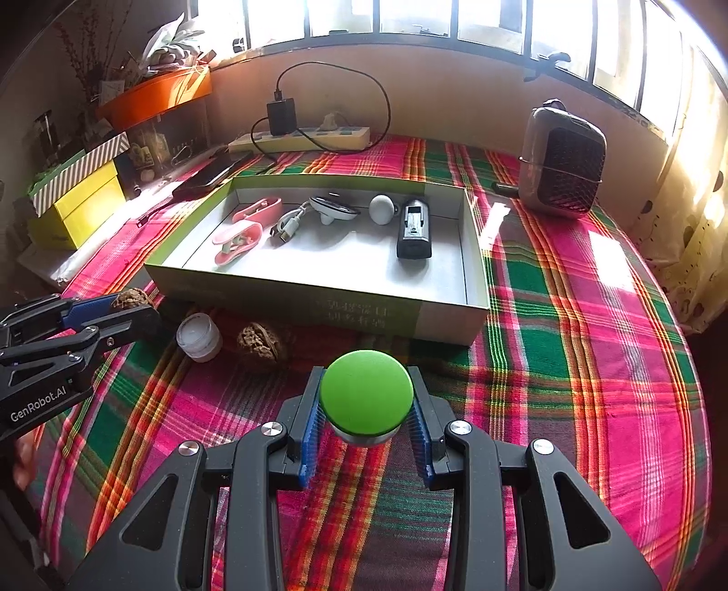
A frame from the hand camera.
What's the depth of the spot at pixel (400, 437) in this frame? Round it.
It's about 13 centimeters away.
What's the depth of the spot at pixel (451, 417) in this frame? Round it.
It's about 9 centimeters away.
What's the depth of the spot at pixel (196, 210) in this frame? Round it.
It's about 22 centimeters away.
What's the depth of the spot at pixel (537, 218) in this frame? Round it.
It's about 27 centimeters away.
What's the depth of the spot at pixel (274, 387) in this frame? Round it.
It's about 15 centimeters away.
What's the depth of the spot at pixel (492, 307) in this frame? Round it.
It's about 18 centimeters away.
